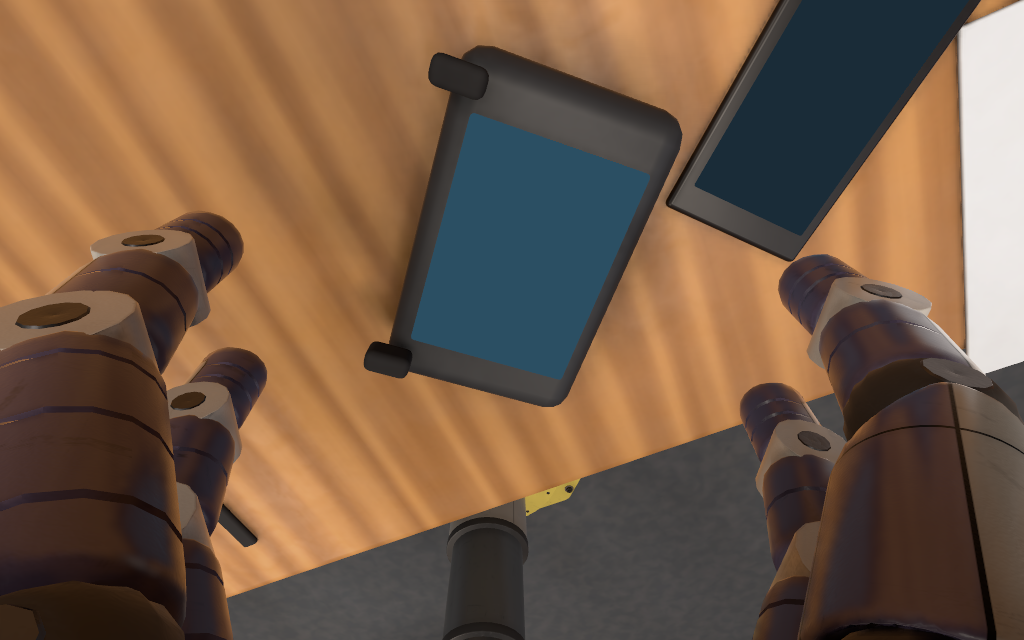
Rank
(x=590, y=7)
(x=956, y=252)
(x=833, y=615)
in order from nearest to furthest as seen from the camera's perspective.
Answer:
(x=833, y=615) < (x=590, y=7) < (x=956, y=252)

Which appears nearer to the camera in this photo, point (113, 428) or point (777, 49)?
point (113, 428)

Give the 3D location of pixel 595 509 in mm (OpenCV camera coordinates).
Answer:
(259, 587, 1508)

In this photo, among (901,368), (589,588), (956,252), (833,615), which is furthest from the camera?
(589,588)

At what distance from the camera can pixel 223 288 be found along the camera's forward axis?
37.2cm

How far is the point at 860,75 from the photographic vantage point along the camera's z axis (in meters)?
0.301

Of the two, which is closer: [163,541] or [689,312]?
[163,541]

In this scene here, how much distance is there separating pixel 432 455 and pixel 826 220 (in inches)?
14.65

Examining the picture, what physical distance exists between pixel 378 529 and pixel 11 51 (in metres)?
0.457

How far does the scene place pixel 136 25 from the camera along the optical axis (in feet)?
0.969

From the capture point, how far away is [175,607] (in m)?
0.063

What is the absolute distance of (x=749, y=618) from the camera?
175.8cm

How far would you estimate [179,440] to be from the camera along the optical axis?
15.4 centimetres

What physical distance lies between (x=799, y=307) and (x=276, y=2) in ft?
1.074

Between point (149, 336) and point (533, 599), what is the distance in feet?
6.118

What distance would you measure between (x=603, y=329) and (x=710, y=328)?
0.086m

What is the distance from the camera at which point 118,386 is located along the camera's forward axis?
85mm

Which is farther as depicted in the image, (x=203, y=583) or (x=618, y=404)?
(x=618, y=404)

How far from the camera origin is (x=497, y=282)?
1.023 feet

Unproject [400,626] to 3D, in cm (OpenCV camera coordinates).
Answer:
(-40.3, 110.9, 176.0)

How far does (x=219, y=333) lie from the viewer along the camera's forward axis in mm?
389

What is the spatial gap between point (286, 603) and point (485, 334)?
1849 mm

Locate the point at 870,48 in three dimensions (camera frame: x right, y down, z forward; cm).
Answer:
(21.7, -16.4, 29.5)
